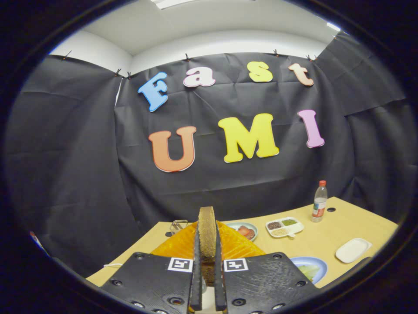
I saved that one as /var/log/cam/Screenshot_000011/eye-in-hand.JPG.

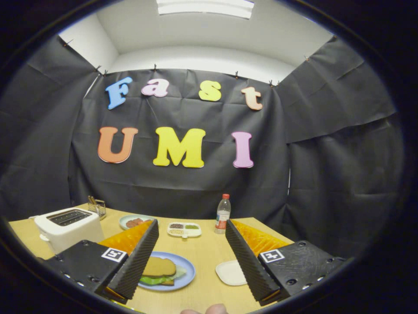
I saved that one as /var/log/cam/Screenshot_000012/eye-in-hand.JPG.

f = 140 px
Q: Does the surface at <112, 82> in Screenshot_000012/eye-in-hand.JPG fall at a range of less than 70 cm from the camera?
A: No
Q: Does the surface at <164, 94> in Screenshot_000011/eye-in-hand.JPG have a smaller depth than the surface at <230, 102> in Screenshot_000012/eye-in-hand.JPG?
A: Yes
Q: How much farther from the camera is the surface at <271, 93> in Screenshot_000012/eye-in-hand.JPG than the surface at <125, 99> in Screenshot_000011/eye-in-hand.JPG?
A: 34.7 cm
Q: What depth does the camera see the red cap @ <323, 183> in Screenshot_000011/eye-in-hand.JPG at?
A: 44.7 cm
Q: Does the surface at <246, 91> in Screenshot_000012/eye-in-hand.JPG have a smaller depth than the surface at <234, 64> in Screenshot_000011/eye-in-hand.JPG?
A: No
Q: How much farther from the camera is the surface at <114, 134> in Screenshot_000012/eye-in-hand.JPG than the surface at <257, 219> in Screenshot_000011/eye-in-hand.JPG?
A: 17.2 cm
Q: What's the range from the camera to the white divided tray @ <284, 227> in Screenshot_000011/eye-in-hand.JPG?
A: 49.3 cm
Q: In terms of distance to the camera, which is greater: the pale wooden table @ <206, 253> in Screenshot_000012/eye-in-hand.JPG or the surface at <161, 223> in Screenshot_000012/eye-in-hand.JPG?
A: The surface at <161, 223> in Screenshot_000012/eye-in-hand.JPG
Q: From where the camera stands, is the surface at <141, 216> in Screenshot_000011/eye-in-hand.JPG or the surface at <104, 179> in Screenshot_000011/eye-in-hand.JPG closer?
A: The surface at <104, 179> in Screenshot_000011/eye-in-hand.JPG
